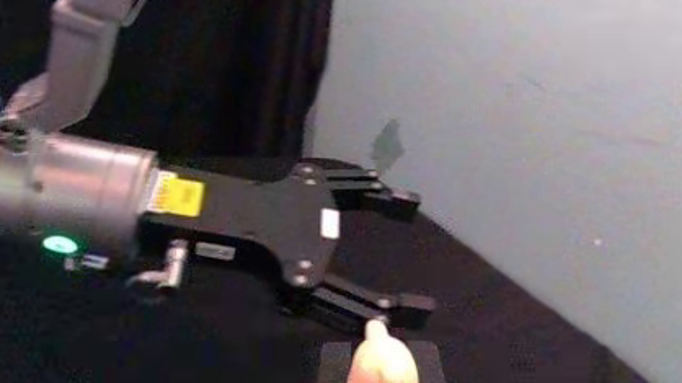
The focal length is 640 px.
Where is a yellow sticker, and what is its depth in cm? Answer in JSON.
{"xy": [177, 198], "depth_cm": 32.0}
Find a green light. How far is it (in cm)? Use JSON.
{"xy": [56, 243], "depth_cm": 30.7}
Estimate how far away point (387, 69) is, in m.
0.815
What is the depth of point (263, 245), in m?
0.312
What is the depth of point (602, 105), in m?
0.525
